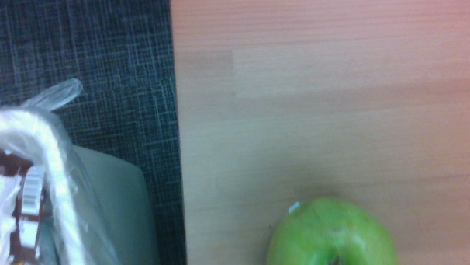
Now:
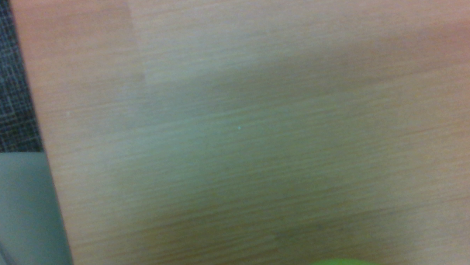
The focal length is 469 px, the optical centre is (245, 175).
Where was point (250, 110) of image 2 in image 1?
[288, 117]
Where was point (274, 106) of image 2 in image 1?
[302, 116]
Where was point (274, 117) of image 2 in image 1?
[301, 122]
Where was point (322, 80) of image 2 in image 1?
[329, 106]
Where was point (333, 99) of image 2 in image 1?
[334, 116]
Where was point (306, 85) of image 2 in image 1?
[320, 107]
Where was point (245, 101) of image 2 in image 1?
[286, 112]
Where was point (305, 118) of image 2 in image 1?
[318, 125]
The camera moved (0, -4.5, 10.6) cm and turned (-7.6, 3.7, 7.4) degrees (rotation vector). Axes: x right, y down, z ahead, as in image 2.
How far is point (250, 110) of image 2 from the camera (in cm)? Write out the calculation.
Same point in image 1: (288, 117)
Lens distortion: small
Without the rotation = (288, 117) rotated by (7.6, -3.7, -7.4) degrees = (246, 50)
Shift in y = 50 - 110 = -60 px
Pixels from centre = 50 - 175 = -125 px
Depth = (focal length · move down - pixels from centre · move ahead) / shift = (469 · (-4.5) - (-125) · 10.6) / (-60) = (-2110.5 - (-1325)) / (-60) = -785.5 / (-60) = 13.1 cm
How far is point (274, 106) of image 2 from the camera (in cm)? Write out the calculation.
Same point in image 1: (302, 116)
Lens distortion: small
Without the rotation = (302, 116) rotated by (7.6, -3.7, -7.4) degrees = (260, 47)
Shift in y = 47 - 106 = -59 px
Pixels from centre = 47 - 175 = -128 px
Depth = (focal length · move down - pixels from centre · move ahead) / shift = (469 · (-4.5) - (-128) · 10.6) / (-59) = (-2110.5 - (-1356.8)) / (-59) = -753.7 / (-59) = 12.8 cm
